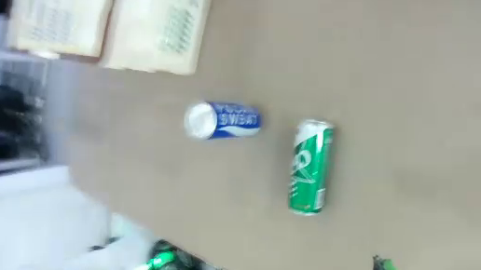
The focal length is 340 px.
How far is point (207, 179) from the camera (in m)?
0.597
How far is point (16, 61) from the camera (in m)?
2.215
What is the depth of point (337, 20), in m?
0.458
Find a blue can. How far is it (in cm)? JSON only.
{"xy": [223, 120], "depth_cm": 42.9}
